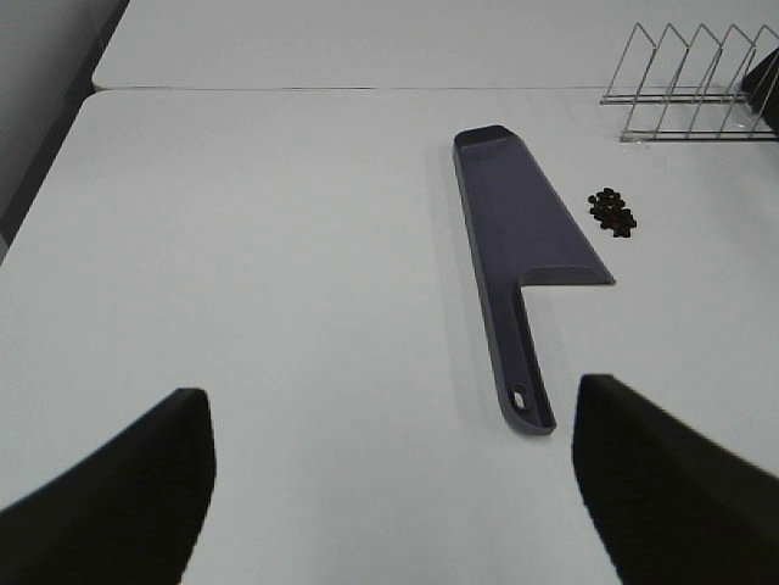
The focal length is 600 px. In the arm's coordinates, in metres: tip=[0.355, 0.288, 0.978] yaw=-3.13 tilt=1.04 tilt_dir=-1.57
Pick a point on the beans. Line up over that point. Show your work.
Beans: at (611, 211)
Spot straight below the gripper: below the image
Offset right in the image ~ 0.198 m
Offset up in the image ~ 0.298 m
Image right, in the arm's axes = (cos(yaw), sin(yaw)) = (cos(-3.13), sin(-3.13)) = (-1.000, -0.012)
Image up, in the arm's axes = (-sin(yaw), cos(yaw)) = (0.012, -1.000)
Move = offset right * image right + offset up * image up = 0.198 * (-1.000, -0.012) + 0.298 * (0.012, -1.000) = (-0.194, -0.300) m
Goal = tip + move = (0.355, 0.288) + (-0.194, -0.300) = (0.161, -0.012) m
Distance to move = sqrt((-0.194)**2 + (-0.300)**2) = 0.357 m
Lined up before moving (within 0.02 m)? 0.357 >= 0.02, so no
